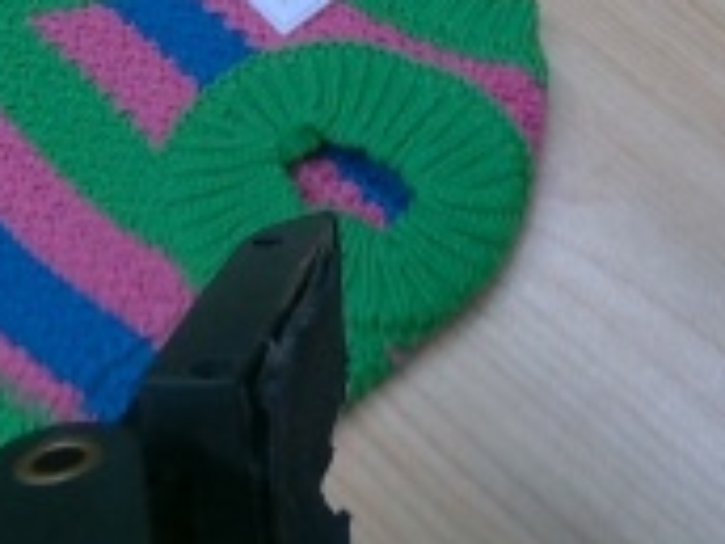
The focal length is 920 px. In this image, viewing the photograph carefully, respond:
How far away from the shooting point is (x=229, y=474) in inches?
2.88

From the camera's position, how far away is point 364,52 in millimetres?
186

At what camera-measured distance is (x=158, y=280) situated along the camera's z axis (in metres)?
0.17

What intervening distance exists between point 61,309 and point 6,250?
0.02 metres

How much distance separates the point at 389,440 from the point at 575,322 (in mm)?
39

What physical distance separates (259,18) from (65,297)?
6.8 centimetres

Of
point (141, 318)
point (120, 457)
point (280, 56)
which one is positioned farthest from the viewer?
point (280, 56)

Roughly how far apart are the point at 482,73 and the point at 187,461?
0.13m

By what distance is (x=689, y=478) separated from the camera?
0.15 meters

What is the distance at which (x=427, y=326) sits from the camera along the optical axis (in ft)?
0.54

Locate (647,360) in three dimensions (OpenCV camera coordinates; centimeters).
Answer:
(5.2, 1.6, 16.1)

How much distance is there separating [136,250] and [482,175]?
6.5 centimetres

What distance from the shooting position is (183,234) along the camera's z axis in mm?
173

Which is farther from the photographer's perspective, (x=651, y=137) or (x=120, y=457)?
(x=651, y=137)

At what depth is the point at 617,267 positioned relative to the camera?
0.17m

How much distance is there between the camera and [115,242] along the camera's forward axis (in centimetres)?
17.5

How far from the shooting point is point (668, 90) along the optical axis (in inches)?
7.26

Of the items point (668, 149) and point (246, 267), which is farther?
point (668, 149)

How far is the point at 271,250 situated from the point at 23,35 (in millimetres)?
128

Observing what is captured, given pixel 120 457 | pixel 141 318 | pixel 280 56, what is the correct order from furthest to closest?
pixel 280 56
pixel 141 318
pixel 120 457

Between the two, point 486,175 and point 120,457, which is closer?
point 120,457

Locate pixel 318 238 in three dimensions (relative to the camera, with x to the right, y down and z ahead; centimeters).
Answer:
(-0.4, -0.4, 9.5)

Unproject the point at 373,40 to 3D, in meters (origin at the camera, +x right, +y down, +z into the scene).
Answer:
(0.003, -0.048, 0.189)
